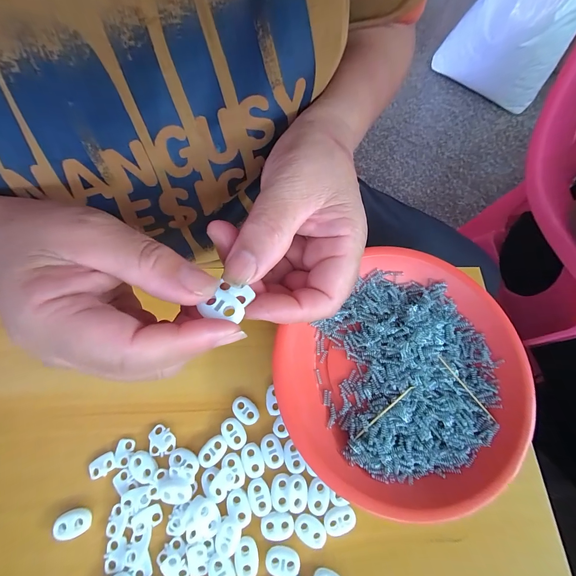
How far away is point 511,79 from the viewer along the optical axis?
1.074m

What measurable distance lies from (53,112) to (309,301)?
0.499ft

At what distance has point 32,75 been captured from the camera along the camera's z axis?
0.125 m

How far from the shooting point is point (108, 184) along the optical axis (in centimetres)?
16.5

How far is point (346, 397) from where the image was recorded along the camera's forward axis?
220 mm

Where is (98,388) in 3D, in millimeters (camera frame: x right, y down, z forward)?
(-147, 78, 217)

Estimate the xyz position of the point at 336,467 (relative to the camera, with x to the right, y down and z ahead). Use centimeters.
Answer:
(3.3, 12.2, 19.1)

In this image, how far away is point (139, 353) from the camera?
10.0cm

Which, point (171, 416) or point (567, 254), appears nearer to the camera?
point (171, 416)

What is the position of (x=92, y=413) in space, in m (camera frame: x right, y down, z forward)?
(-0.148, 0.095, 0.212)

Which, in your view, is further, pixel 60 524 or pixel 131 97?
pixel 60 524

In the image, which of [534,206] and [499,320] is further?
[534,206]

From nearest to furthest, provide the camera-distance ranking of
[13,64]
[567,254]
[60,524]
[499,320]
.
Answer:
[13,64] → [60,524] → [499,320] → [567,254]

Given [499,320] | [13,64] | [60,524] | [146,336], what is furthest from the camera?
[499,320]

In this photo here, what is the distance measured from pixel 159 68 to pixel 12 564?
0.309 metres

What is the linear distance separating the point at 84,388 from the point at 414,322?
0.269m

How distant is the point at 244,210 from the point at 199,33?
11.0cm

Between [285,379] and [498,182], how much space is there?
1.230 metres

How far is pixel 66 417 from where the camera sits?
210 millimetres

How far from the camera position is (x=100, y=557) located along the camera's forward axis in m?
0.181

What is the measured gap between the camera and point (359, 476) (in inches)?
7.56

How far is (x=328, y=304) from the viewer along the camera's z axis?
13.2 cm

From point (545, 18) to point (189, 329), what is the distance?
59.70 inches
